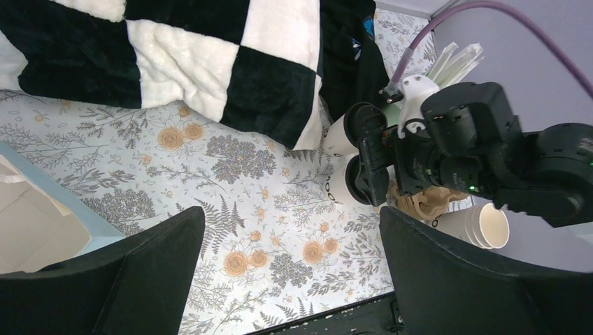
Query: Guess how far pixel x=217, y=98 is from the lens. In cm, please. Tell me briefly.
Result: About 48.3 centimeters.
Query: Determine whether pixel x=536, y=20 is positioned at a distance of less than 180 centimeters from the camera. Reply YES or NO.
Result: YES
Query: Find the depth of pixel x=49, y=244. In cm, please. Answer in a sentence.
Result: It's 41.0 centimeters away.
